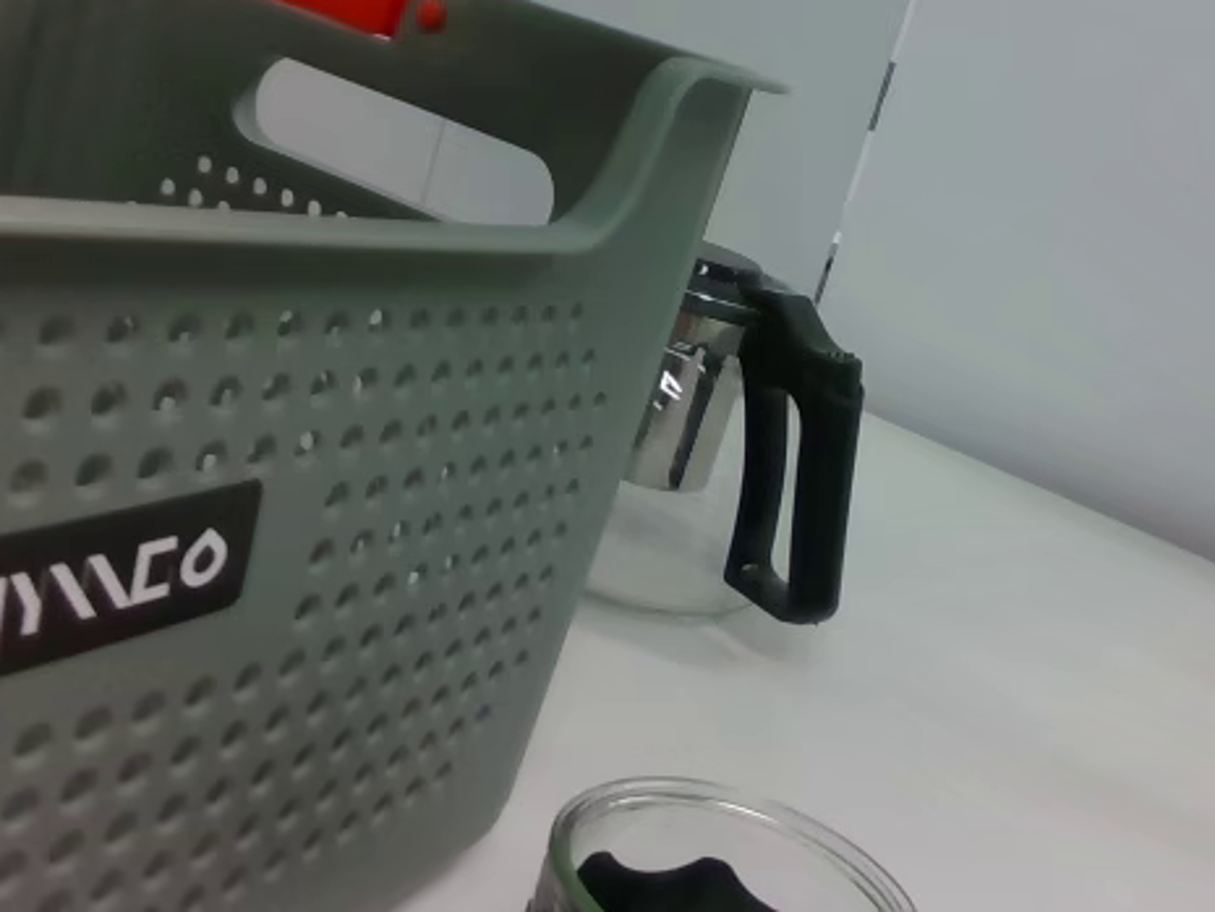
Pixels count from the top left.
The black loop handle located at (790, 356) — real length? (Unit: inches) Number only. 4.2
